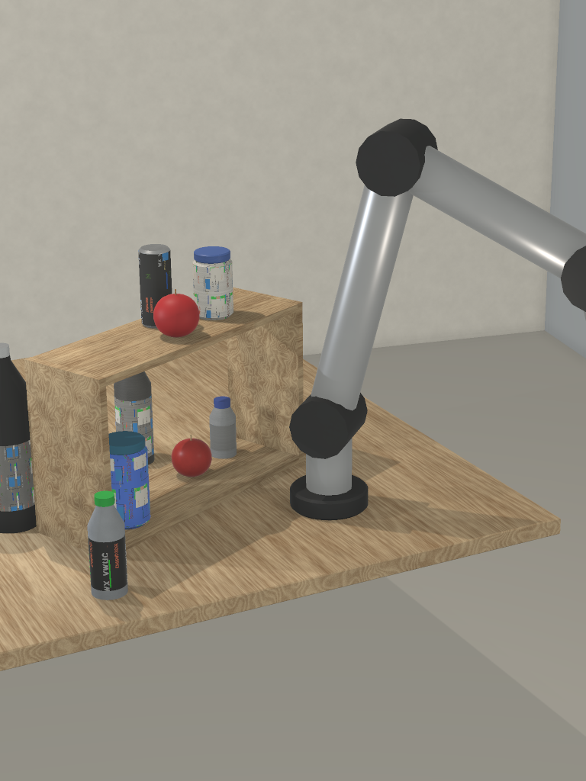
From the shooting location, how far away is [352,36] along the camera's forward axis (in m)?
5.83

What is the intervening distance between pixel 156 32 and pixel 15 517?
3407 millimetres

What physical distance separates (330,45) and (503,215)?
3598 millimetres

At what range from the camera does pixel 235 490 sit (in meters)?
2.71

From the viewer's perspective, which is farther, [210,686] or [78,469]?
[210,686]

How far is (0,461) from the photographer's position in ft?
8.30

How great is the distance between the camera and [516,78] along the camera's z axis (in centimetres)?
607.2

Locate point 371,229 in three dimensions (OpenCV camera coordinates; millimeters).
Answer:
(123, -250, 2437)

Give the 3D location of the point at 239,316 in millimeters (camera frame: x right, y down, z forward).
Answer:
(-92, -126, 2675)

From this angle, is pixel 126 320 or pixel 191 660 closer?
pixel 191 660

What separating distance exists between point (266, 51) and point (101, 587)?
375.6 centimetres

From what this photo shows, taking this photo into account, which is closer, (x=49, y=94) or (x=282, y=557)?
(x=282, y=557)

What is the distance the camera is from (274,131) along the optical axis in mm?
5869

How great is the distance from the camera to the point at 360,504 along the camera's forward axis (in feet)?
8.60

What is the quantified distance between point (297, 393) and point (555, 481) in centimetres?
236.3

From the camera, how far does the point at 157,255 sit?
101.25 inches

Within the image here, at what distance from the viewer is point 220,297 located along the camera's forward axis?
8.663ft
